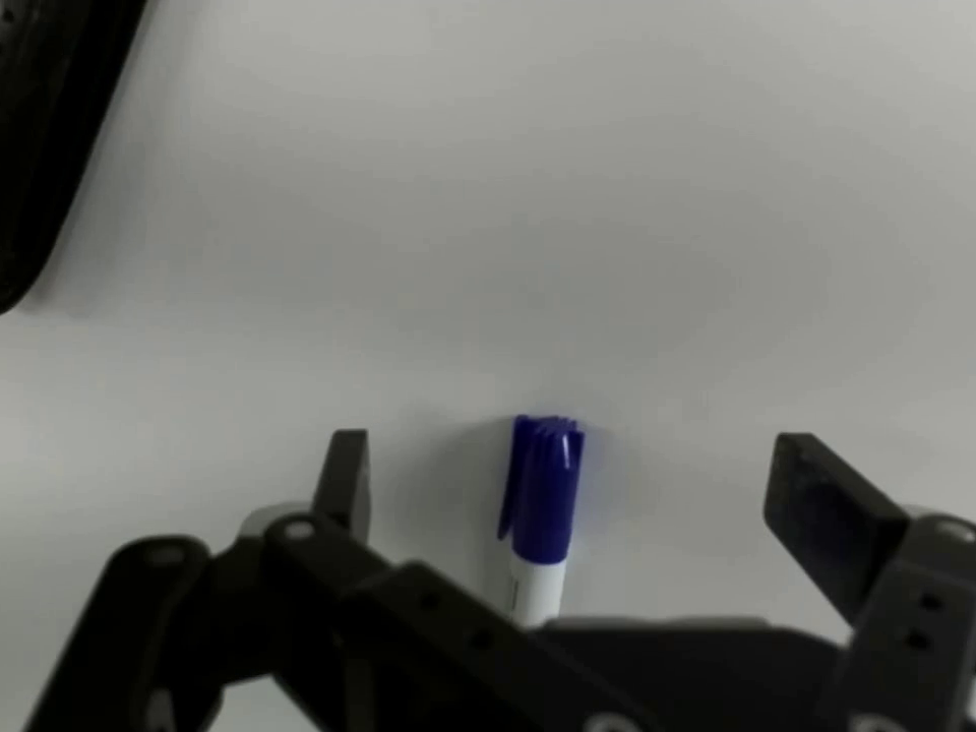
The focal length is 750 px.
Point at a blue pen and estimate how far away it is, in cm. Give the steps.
Position in the image: (536, 520)
Edges: (502, 516), (572, 525)
Span in the image = √((572 - 502)² + (525 - 516)²) = 71 px
Real span ≈ 2.0 cm
Distance from the camera = focal length · real span / span in the image = 750 · 2.0 / 71 = 21.1 cm
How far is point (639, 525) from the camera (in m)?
0.210
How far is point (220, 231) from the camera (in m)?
0.200
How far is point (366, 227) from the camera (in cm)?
19.5
